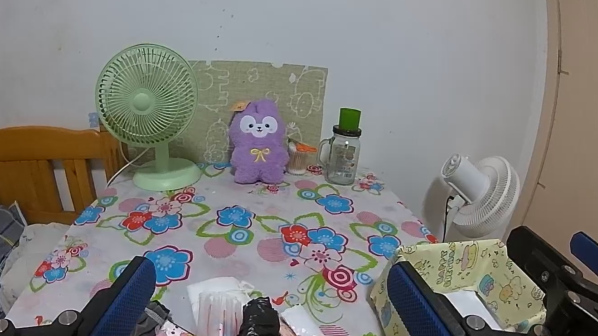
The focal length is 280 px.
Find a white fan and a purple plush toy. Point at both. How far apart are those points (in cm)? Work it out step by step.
White fan: at (487, 186), depth ≈ 67.8 cm
Purple plush toy: at (258, 127), depth ≈ 66.6 cm
Gap across the image ≈ 72.3 cm
Depth gap = 67.8 − 66.6 = 1.2 cm
Distance = √(gap across the image² + depth gap²) = √(72.3² + 1.2²) = 72.3 cm
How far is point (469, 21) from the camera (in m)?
0.647
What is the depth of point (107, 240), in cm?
41.1
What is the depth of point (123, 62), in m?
0.446
